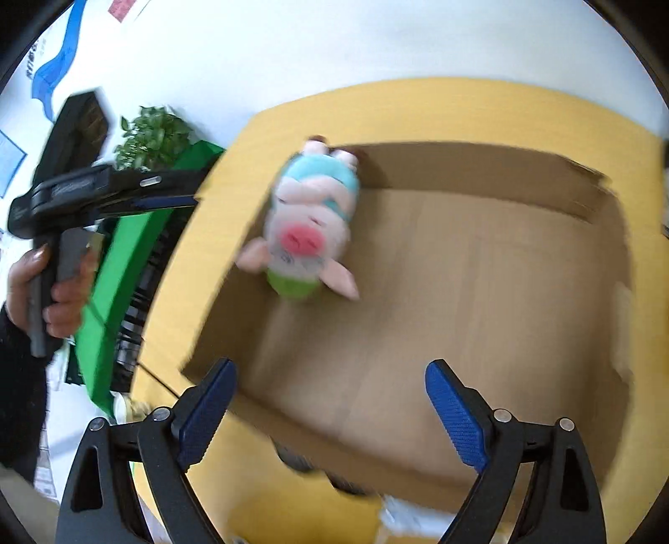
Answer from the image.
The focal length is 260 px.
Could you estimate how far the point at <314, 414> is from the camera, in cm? Looks like 27.3 centimeters.
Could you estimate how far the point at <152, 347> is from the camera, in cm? Looks like 46.7 centimeters.
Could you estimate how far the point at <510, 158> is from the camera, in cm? Looks like 22.1 centimeters.
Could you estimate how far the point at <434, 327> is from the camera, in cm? Looks like 25.7 centimeters.
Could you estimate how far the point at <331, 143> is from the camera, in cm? Looks like 46.9 centimeters.
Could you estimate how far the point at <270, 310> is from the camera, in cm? Looks like 35.9 centimeters.
